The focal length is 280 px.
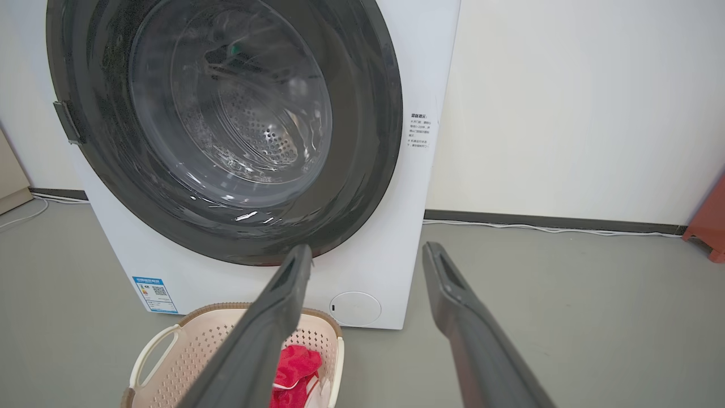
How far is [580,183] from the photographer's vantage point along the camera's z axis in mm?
1004

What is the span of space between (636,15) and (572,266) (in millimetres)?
741

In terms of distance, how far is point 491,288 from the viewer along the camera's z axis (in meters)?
0.792

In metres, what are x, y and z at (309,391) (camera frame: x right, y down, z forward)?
(-0.094, 0.331, 0.487)

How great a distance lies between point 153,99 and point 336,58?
30.6 cm

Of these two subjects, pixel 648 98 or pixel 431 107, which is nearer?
pixel 431 107

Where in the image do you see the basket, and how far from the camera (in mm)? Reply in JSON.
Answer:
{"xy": [187, 346], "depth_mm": 509}

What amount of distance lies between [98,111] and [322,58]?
0.354 metres

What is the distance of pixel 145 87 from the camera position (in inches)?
16.20

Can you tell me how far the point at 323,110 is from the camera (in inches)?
15.79

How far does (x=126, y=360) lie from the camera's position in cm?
58.6

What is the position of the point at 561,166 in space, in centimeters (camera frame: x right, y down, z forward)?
(70.4, -13.5, 97.3)

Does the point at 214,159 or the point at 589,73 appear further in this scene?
the point at 589,73

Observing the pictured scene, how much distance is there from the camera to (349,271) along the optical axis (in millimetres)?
562

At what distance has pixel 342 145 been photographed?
39.6 centimetres

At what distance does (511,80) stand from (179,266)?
101.1cm

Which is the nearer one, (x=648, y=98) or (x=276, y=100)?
(x=276, y=100)

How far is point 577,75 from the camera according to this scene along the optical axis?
80.9cm
